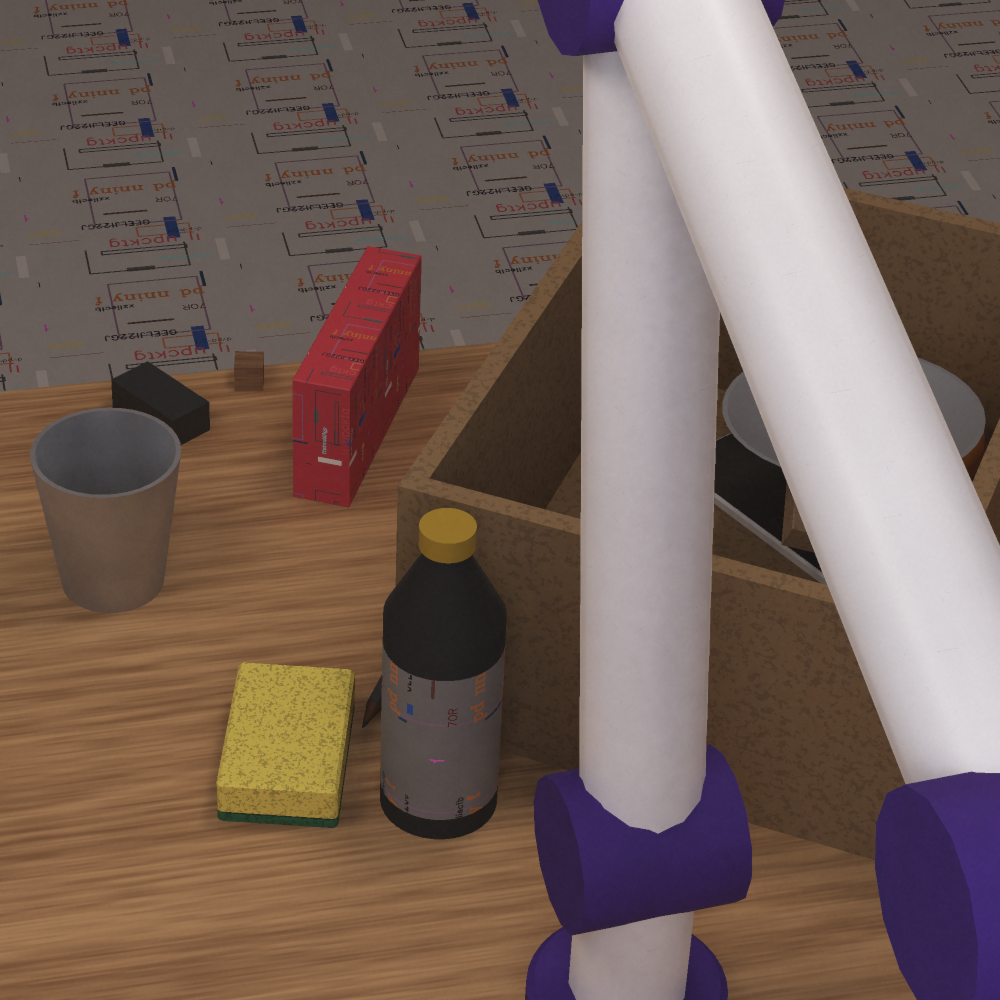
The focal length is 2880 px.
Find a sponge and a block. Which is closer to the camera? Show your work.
Sponge: at (286, 745), depth ≈ 159.8 cm
Block: at (162, 400), depth ≈ 186.0 cm
Depths: 159.8 < 186.0
Closer: sponge
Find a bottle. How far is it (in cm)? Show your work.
Pixel: (442, 686)
Edges: (382, 671), (503, 675)
Size in the image = √((503 − 382)² + (675 − 671)²) = 121 px
Actual size ≈ 6.5 cm
Distance from the camera = focal length × actual size ÷ size in the image = 2880 × 6.5 ÷ 121 = 154.7 cm
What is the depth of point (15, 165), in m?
3.421
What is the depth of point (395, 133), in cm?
351.3
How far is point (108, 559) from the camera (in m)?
1.693
